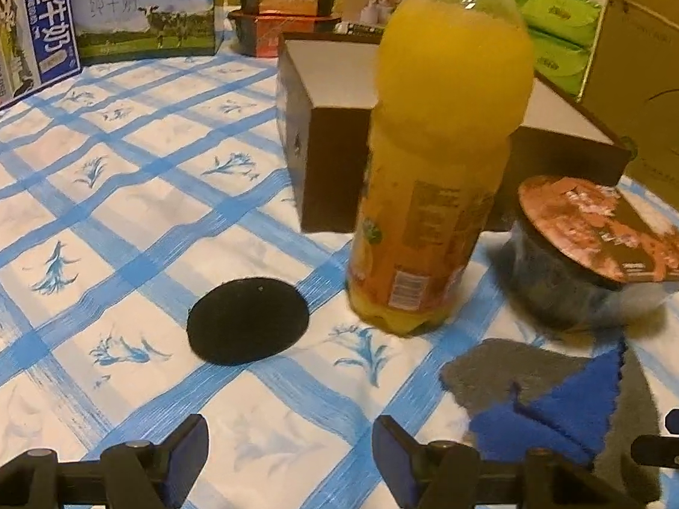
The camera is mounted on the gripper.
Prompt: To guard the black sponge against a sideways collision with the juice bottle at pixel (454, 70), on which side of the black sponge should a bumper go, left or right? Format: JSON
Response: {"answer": "right"}

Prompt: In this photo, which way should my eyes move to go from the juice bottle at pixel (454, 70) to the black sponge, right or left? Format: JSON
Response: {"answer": "left"}

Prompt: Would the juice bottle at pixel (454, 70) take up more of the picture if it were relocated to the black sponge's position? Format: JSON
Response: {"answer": "no"}

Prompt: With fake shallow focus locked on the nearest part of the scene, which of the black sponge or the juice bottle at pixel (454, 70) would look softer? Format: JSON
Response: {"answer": "the black sponge"}

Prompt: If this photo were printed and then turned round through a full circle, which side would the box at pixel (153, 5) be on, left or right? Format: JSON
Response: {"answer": "left"}

